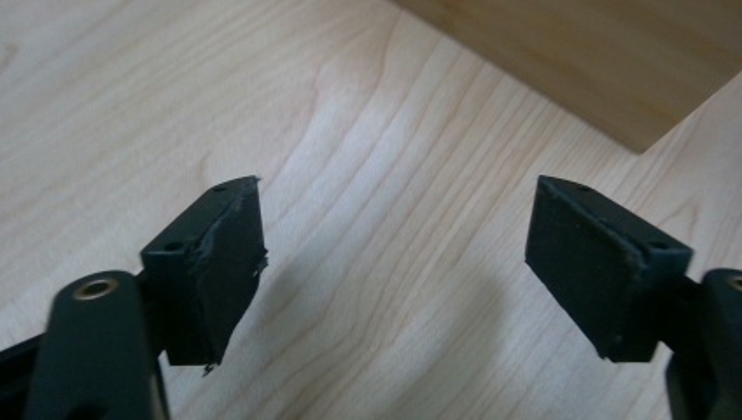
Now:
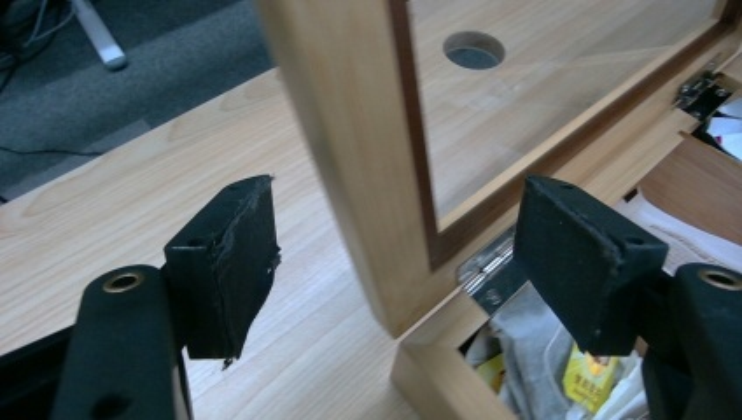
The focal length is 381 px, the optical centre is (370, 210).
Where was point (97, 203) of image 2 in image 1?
out of view
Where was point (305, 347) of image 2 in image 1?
out of view
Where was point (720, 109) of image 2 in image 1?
out of view
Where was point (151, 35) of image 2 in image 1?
out of view
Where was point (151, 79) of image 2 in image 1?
out of view
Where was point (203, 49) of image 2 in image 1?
out of view
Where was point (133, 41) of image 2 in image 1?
out of view
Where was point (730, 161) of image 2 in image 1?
out of view
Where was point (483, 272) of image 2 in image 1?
out of view
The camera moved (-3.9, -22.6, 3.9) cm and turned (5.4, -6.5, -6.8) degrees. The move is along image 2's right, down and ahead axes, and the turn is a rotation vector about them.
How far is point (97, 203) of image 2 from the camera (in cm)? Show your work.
Match in image 1: out of view, so can't triangulate
Estimated depth: about 22.9 cm
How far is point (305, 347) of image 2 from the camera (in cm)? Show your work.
Match in image 1: out of view, so can't triangulate
Estimated depth: about 18.6 cm
